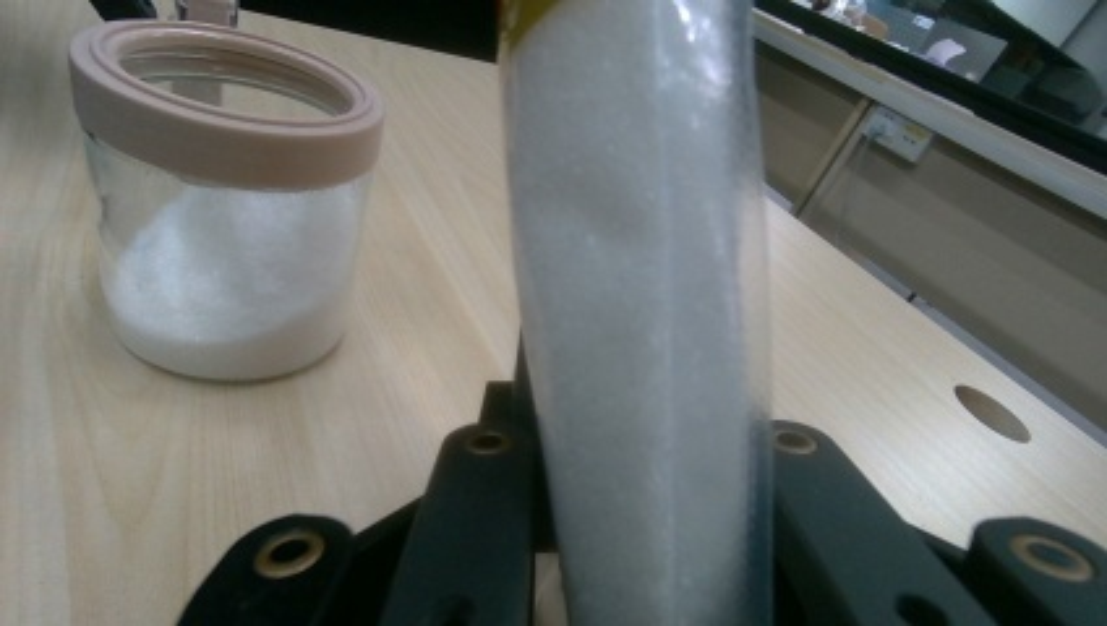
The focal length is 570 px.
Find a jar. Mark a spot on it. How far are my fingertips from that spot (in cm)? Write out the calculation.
Where the fingertips would meet: pixel (597, 346), depth ≈ 11.2 cm
Jar: pixel (225, 196), depth ≈ 15.1 cm
Forward = object depth − fingertip depth = 15.1 − 11.2 = 3.9 cm
Right of the fingertips ≈ -9.6 cm
Down from the fingertips ≈ -3.8 cm
Total distance = √(forward² + right² + down²) = √(3.9² + (-9.6)² + (-3.8)²) = 11.0 cm
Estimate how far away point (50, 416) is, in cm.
16.2
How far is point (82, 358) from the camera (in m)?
0.18
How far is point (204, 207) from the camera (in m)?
0.15
